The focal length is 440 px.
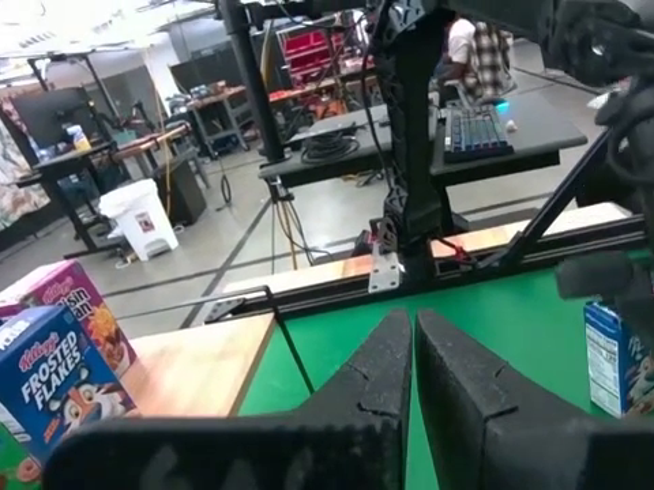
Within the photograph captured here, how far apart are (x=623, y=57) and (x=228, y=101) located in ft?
18.395

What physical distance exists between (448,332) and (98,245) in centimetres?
463.1

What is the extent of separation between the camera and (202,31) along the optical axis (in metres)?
5.086

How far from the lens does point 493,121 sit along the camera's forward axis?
3.743ft

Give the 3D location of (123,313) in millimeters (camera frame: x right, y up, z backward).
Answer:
(-1330, -454, -3037)

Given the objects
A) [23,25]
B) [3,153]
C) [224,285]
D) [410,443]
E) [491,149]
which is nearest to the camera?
[410,443]

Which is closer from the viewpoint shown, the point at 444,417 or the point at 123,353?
the point at 444,417

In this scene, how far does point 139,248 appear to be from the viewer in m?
3.810

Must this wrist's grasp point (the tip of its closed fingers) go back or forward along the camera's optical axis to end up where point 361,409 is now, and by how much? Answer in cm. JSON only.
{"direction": "back", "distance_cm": 4.9}

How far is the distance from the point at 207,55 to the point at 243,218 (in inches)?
89.12

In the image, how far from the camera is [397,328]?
89 millimetres

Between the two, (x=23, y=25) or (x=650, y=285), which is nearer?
(x=650, y=285)

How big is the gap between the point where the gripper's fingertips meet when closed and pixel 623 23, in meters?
0.279

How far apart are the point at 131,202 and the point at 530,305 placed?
3.629 metres

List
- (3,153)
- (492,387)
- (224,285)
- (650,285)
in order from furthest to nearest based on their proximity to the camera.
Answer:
(3,153) → (224,285) → (650,285) → (492,387)

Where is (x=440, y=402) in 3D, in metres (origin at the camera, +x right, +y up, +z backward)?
(0.020, -0.028, -0.076)

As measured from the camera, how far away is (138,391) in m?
0.424

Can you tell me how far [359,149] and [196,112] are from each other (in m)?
4.600

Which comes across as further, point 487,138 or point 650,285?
point 487,138

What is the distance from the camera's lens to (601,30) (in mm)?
268

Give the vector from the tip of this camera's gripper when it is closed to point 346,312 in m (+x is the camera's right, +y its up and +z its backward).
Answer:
(0.012, -0.088, -0.598)

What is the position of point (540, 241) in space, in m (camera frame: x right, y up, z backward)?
(0.337, 0.006, -0.666)

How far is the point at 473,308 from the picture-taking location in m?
0.609

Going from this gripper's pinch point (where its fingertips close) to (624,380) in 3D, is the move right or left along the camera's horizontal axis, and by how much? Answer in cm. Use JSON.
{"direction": "right", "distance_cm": 23.9}

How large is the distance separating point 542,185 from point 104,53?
450.1 centimetres

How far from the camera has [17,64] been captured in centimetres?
477.2

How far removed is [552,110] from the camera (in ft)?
3.872
